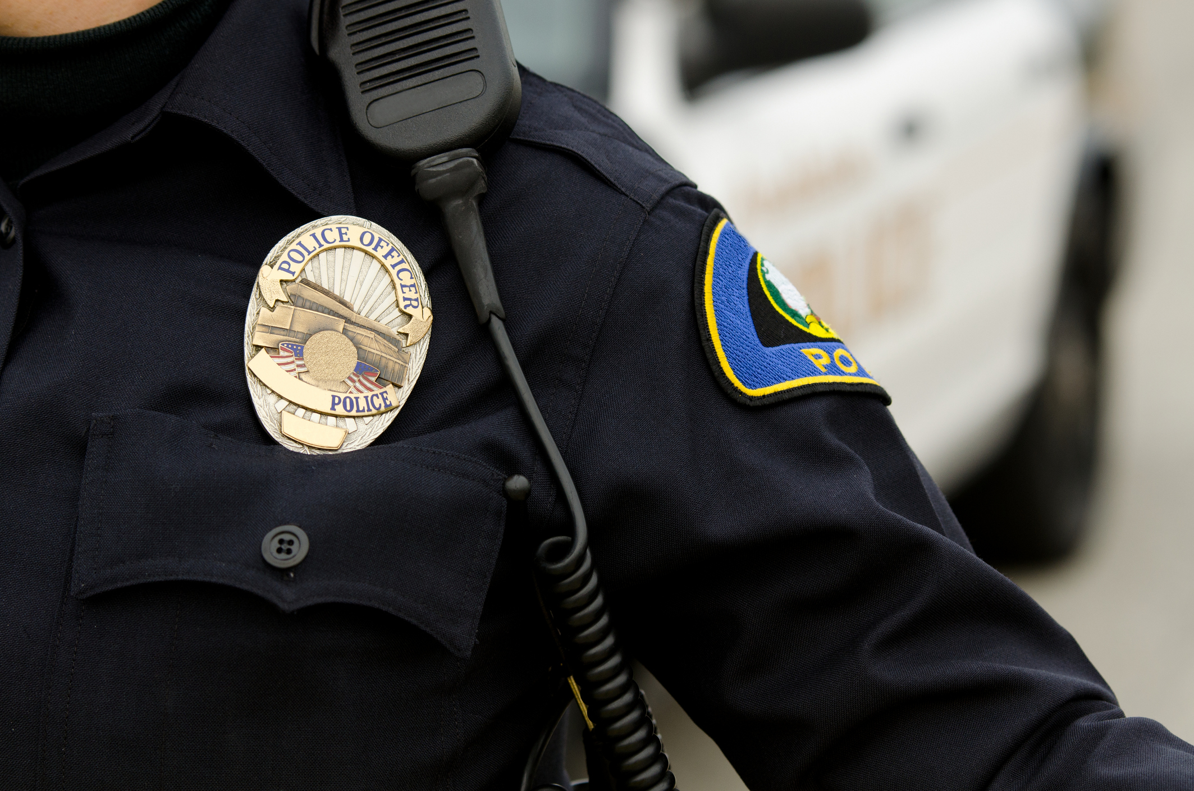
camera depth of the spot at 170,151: 24.4 in
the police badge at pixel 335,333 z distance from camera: 23.3 in
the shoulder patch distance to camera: 24.4 in
